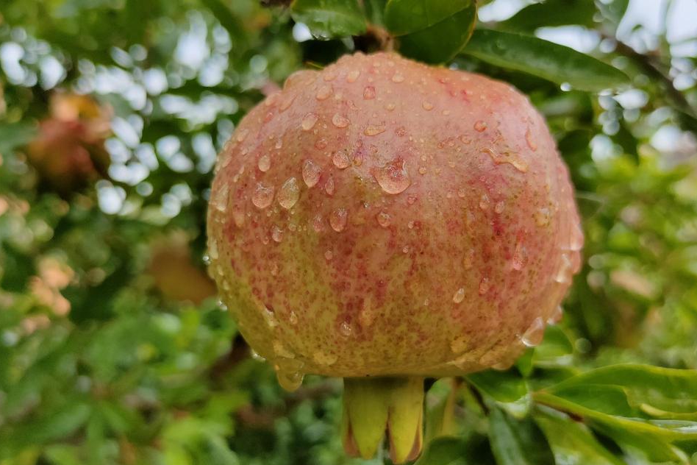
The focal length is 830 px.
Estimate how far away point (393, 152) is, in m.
0.170
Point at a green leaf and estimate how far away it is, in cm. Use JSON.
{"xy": [678, 391], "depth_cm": 20.1}
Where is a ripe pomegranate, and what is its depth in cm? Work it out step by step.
Position in the image: (390, 233)
Endpoints: (278, 374), (511, 88)
Size in the image = √((511 - 278)² + (374 - 88)²) = 369 px
Actual size ≈ 7.7 cm
Distance = focal length · actual size / size in the image = 830 · 7.7 / 369 = 17.3 cm
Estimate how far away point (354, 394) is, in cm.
20.0
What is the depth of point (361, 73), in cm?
18.2
